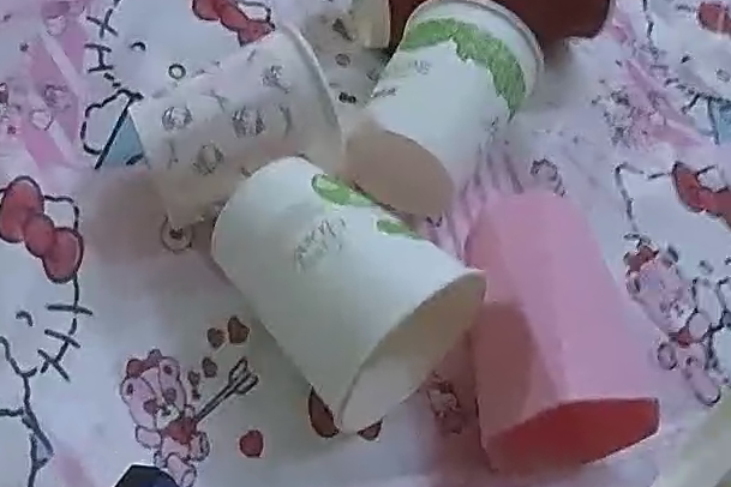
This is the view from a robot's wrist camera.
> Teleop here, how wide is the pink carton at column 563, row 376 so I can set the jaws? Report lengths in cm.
~5.8 centimeters
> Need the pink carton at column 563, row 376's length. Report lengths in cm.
~10.6 centimeters
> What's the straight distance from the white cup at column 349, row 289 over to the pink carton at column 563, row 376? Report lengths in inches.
~2.9 inches
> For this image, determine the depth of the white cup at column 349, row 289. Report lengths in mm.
~224 millimeters
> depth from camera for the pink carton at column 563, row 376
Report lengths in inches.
~9.3 inches
